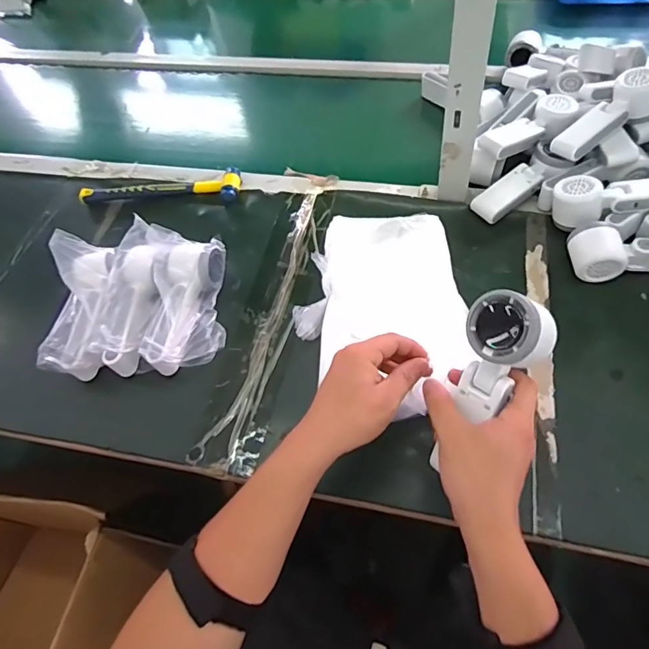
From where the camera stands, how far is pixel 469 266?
574 millimetres

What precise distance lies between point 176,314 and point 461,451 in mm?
354

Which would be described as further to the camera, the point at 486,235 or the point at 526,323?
the point at 486,235

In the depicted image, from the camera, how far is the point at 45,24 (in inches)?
49.79

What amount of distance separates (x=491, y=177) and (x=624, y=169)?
0.173m

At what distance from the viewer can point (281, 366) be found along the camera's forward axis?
54.9 centimetres

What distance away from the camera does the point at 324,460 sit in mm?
381

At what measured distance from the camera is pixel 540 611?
12.98 inches

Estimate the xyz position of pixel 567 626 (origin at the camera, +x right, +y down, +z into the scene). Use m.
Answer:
(0.166, 0.205, 0.326)

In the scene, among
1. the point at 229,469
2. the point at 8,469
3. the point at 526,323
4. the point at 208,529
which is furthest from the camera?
the point at 8,469

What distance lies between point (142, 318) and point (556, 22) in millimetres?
1059

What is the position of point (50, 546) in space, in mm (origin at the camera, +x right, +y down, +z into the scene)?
(-638, 514, 1194)

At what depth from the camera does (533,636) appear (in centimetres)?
32.5

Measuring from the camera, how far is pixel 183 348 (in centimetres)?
55.6

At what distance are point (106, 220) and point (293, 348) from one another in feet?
1.245

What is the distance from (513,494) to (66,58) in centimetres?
122.2

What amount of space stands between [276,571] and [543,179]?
0.554m

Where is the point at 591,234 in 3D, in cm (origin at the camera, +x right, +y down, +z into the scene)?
(31.8, -10.7, 52.6)

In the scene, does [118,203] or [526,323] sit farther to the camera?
[118,203]

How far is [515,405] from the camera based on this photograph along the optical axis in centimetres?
36.3

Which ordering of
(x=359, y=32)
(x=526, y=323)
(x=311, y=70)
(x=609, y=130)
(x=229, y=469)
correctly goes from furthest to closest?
(x=359, y=32) > (x=311, y=70) > (x=609, y=130) > (x=229, y=469) > (x=526, y=323)

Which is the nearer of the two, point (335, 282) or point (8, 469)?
point (335, 282)

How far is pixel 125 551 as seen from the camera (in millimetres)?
800
